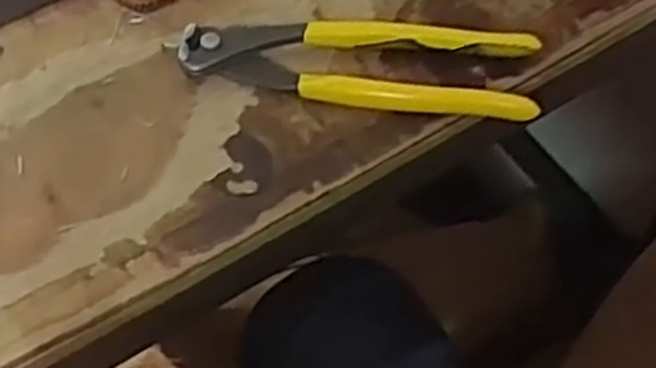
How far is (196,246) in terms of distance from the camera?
387mm

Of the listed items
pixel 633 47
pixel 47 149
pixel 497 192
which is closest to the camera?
pixel 47 149

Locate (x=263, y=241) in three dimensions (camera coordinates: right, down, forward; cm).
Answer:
(-2.8, 2.5, 39.6)

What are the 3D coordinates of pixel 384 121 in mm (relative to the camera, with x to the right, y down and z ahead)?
(26, -29, 415)

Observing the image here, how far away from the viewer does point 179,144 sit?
0.414 metres

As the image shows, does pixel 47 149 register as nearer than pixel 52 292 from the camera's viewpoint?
No

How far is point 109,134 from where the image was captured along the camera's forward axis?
417 millimetres

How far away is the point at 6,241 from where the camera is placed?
392 mm

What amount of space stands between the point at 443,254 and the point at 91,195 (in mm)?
766

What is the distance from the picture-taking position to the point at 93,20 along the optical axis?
1.476ft

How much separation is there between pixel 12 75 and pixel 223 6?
0.359ft

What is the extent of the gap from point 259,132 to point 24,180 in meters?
0.109

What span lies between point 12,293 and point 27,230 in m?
0.032

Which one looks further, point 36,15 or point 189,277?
point 36,15

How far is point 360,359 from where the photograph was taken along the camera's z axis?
0.417 m

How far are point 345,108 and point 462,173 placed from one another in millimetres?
687

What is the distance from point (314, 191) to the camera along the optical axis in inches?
15.76

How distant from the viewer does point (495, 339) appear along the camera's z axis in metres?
1.089

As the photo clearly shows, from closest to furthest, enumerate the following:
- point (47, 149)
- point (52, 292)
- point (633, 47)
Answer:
point (52, 292) < point (47, 149) < point (633, 47)

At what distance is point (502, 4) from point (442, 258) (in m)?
0.696

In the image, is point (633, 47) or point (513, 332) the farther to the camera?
point (513, 332)

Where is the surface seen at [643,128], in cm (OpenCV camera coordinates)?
(29.8, -5.3, 86.6)

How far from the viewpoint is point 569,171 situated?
3.267ft
